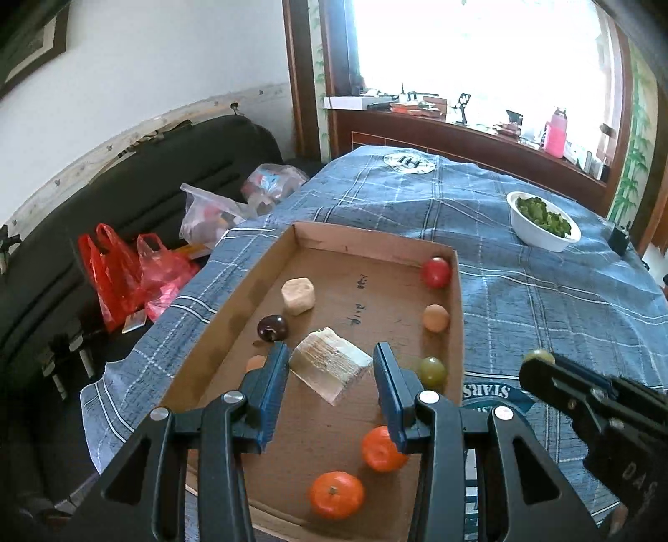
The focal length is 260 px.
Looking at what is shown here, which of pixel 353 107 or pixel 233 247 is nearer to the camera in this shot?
pixel 233 247

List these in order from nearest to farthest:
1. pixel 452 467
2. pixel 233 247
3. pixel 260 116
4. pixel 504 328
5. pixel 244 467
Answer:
pixel 452 467
pixel 244 467
pixel 504 328
pixel 233 247
pixel 260 116

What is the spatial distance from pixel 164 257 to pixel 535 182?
45.60 inches

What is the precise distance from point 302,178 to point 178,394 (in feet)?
2.918

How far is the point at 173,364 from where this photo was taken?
0.203 m

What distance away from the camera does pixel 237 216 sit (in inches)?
29.28

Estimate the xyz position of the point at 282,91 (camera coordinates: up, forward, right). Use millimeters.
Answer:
(1137, 1213, -289)

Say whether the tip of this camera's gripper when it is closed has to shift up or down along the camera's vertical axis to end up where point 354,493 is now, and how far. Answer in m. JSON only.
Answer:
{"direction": "down", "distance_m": 0.092}

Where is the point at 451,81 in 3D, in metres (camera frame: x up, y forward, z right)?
(0.822, 0.731, 0.492)

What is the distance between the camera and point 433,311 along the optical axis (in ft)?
0.728

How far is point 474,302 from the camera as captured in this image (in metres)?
0.251

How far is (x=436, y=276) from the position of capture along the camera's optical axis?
254 millimetres

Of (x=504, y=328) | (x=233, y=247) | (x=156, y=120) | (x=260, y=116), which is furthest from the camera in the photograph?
(x=260, y=116)

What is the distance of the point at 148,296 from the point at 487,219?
83.0 cm

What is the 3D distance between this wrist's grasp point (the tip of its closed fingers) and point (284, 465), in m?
0.105

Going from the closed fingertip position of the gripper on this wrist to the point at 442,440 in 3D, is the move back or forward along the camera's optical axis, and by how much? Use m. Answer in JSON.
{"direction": "back", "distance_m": 0.074}

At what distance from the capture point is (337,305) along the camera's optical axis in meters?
0.257

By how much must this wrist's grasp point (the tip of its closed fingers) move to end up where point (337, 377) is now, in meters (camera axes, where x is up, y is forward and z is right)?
(-0.007, -0.023, 0.003)

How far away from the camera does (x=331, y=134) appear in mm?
1105

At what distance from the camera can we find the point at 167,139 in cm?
80.6

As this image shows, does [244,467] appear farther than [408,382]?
Yes

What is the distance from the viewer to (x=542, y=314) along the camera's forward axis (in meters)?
0.227

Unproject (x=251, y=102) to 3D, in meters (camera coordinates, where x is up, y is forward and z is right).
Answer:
(0.984, 1.109, -0.438)

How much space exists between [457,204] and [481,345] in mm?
253

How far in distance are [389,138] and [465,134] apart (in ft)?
1.022

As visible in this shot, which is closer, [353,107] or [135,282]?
[135,282]

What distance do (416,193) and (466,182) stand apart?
0.158 metres
